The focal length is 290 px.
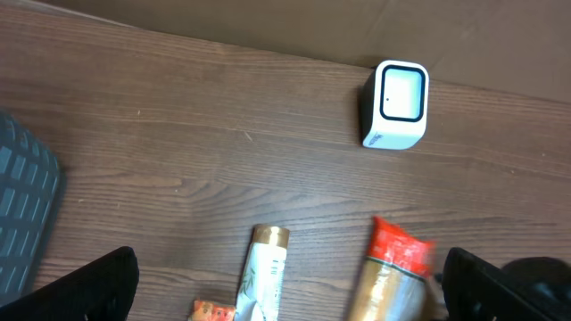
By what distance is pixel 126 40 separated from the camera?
1.599 feet

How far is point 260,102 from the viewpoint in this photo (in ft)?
1.606

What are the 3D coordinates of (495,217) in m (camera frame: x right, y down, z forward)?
(0.357, 0.095, 0.493)

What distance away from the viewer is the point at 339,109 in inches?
20.09

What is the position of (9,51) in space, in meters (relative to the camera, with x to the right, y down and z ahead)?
(-0.435, -0.173, 0.449)

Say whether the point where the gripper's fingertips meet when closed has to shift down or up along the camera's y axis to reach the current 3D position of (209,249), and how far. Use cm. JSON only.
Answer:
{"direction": "down", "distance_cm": 8.9}

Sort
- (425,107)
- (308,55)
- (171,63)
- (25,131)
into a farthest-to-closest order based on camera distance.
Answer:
(308,55) → (171,63) → (425,107) → (25,131)

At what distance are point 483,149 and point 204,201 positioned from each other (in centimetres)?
50.4

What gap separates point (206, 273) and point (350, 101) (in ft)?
1.199

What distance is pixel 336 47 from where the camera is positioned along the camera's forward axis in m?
0.512

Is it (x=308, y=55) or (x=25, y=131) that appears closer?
(x=25, y=131)

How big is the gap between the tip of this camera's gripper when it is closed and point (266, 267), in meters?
0.303

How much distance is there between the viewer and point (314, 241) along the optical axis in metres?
0.431

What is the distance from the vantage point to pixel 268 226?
1.316 feet

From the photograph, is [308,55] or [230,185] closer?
[230,185]

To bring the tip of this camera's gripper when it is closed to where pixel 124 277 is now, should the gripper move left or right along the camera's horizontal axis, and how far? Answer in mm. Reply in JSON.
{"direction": "left", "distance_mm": 48}

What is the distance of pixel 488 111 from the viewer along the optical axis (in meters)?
0.564

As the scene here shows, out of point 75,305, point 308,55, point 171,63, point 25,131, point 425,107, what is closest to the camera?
point 75,305

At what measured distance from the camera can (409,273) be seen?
427 mm

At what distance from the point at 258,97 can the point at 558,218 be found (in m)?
0.576

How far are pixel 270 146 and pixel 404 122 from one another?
0.694 feet

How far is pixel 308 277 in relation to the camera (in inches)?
16.25

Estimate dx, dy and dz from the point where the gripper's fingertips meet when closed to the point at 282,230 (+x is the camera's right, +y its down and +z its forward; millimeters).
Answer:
(-6, 61, 302)

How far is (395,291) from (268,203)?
0.729ft

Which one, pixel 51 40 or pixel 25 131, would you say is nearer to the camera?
pixel 25 131

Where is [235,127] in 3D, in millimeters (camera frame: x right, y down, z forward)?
(-84, -54, 468)

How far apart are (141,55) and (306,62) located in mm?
284
